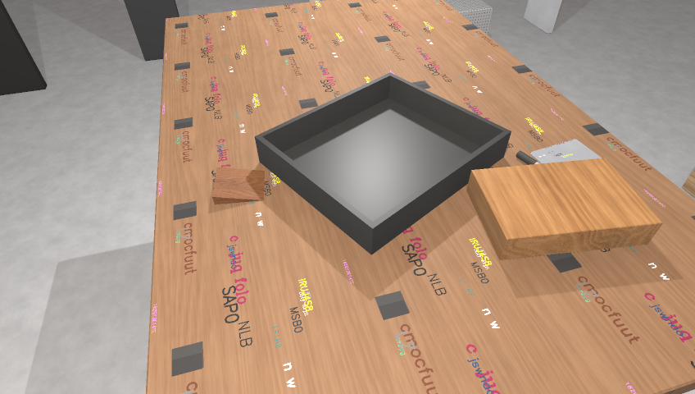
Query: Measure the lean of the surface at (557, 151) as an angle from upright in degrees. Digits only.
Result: 90
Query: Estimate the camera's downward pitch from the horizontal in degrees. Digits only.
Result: 43
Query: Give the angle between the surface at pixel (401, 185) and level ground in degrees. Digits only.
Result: 0
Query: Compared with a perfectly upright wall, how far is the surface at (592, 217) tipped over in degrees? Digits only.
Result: 90
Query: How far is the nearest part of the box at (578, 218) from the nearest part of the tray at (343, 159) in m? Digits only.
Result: 0.007
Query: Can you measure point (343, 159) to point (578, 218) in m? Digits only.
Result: 0.304
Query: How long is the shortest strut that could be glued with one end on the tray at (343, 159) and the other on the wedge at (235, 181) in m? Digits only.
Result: 0.005
